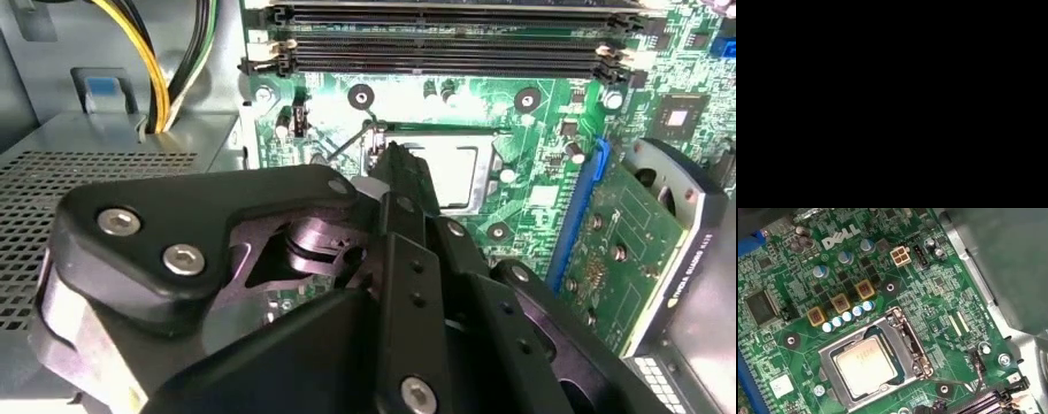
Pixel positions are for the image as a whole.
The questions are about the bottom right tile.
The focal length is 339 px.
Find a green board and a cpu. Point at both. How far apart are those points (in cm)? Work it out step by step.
Green board: pixel (799, 329), depth ~ 22.6 cm
Cpu: pixel (865, 364), depth ~ 21.7 cm
Offset across the image ~ 5.0 cm
Depth offset = 22.6 - 21.7 = 0.9 cm
Total distance = sqrt(offset across the image**2 + depth offset**2) = sqrt(5.0**2 + 0.9**2) = 5.1 cm
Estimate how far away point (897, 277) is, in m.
0.225
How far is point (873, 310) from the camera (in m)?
0.224
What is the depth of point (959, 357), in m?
0.221
